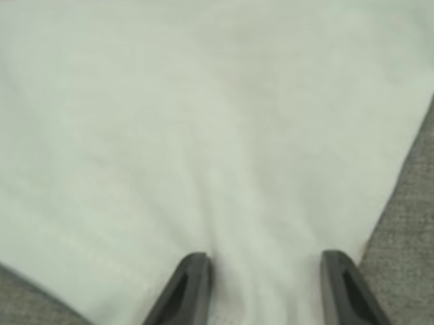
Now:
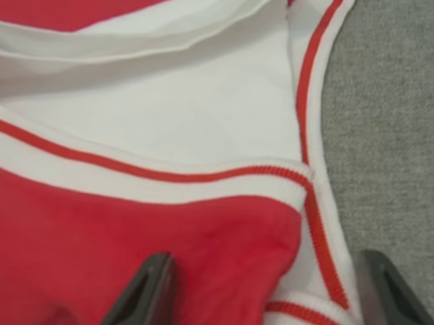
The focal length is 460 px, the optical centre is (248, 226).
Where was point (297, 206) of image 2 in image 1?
moved
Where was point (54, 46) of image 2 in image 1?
out of view
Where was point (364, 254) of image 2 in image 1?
on the gripper
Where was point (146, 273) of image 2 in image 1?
on the gripper
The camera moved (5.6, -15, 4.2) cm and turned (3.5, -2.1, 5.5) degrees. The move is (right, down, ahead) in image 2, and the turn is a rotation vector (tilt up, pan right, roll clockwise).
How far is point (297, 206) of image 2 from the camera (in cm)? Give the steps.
Same point in image 1: it moved, so can't triangulate
Depth by eye: about 11.3 cm
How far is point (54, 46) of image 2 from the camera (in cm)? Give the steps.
Same point in image 1: out of view, so can't triangulate
Depth by eye: about 15.2 cm
